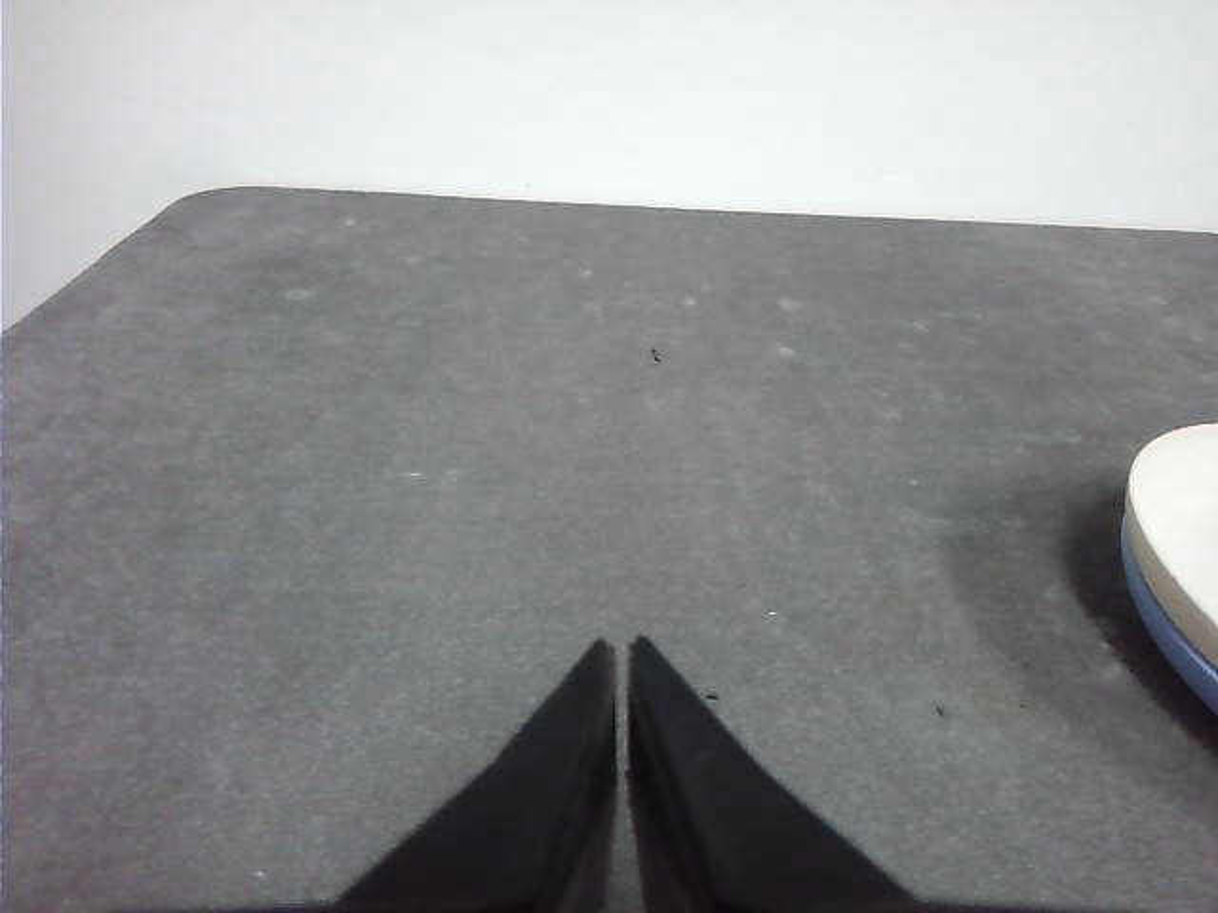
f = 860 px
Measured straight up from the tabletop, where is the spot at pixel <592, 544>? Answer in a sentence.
Its height is 0 millimetres.
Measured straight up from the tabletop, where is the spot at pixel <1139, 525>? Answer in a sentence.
Its height is 42 millimetres.
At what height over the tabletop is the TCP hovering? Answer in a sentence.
I'd estimate 119 millimetres.
